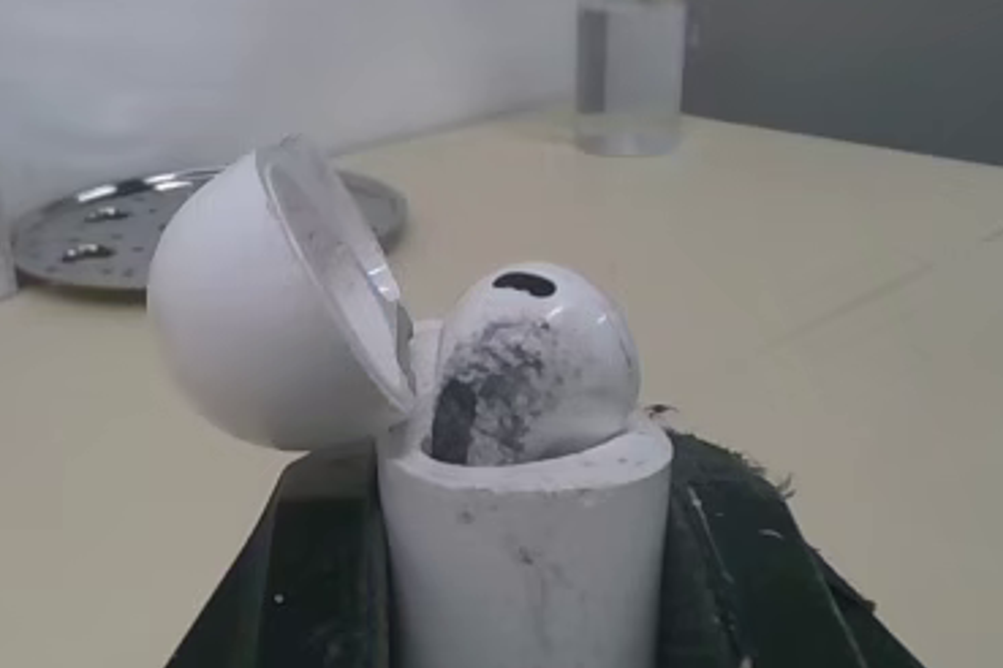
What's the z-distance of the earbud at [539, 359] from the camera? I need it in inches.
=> 2.9
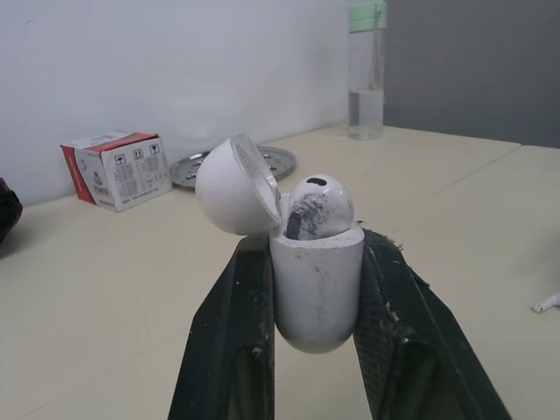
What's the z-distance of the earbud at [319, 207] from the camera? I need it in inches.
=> 2.9
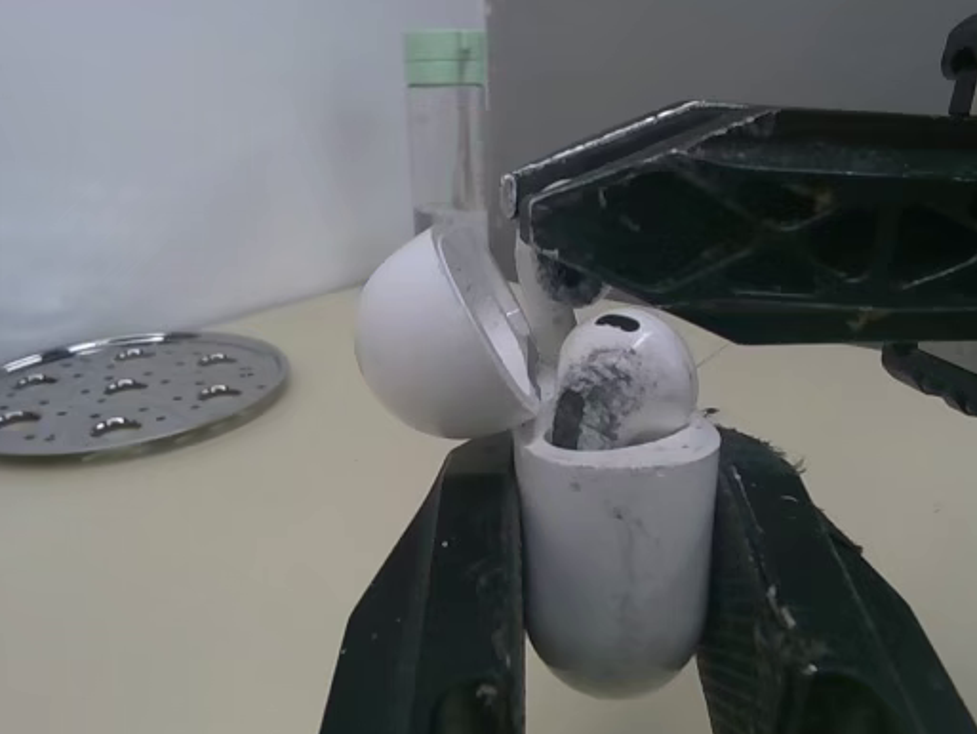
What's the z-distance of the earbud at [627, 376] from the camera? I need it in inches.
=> 2.8
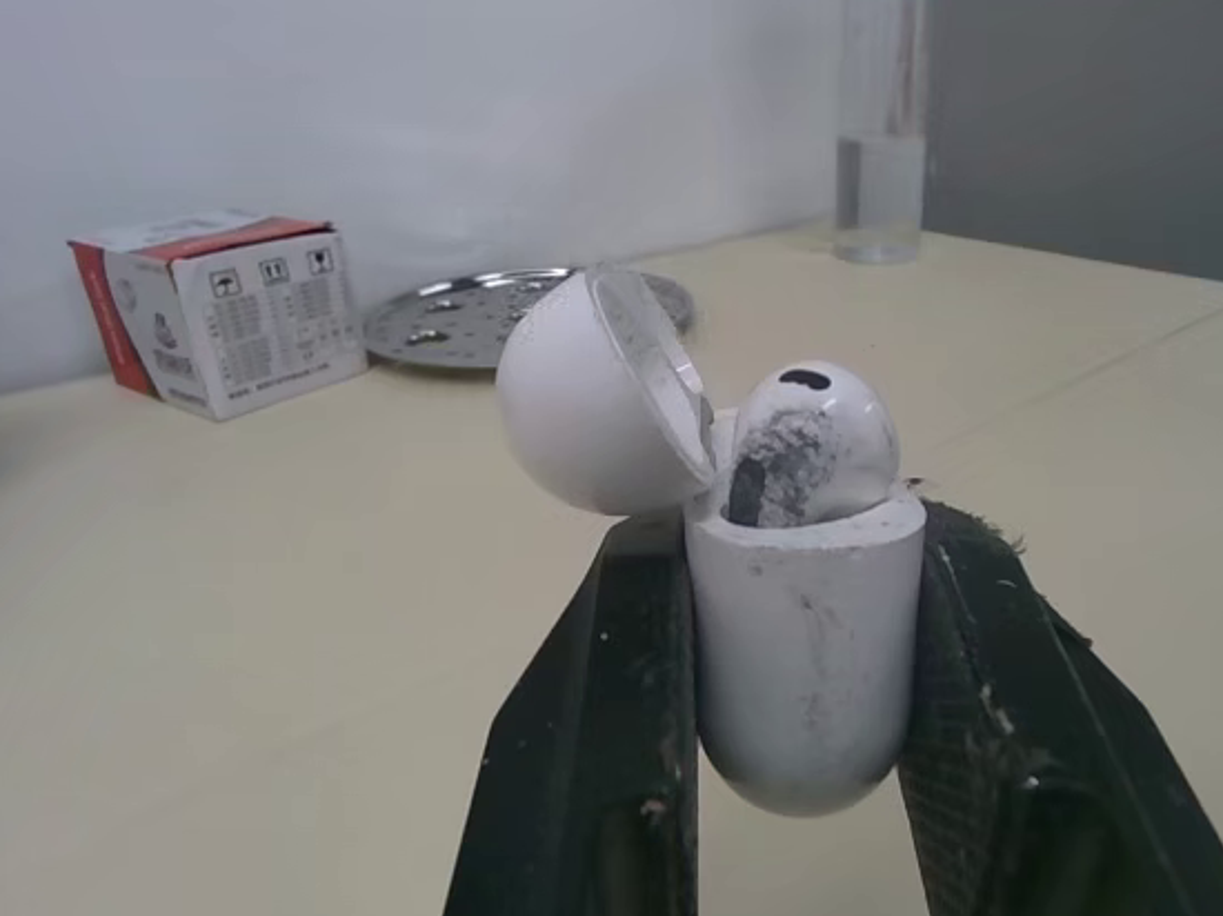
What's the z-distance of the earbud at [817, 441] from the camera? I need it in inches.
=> 2.9
